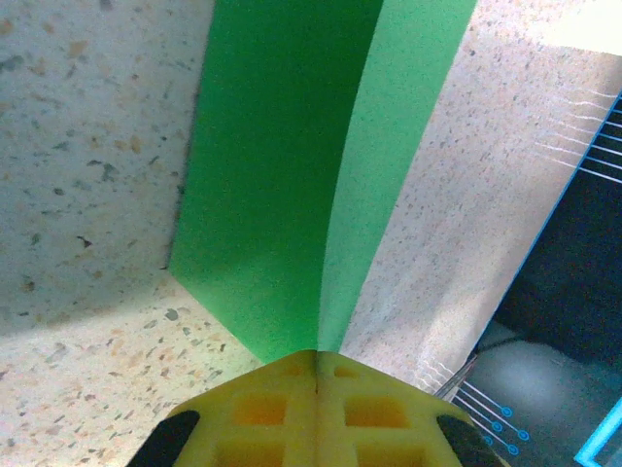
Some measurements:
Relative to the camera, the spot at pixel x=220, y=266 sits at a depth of 8.9 cm.
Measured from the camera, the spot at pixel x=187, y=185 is 8.5 cm away.
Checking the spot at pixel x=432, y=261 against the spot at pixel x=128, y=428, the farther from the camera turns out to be the spot at pixel x=432, y=261.
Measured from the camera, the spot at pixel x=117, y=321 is 9.0 cm away.
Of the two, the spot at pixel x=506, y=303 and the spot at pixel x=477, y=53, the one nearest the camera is the spot at pixel x=477, y=53.
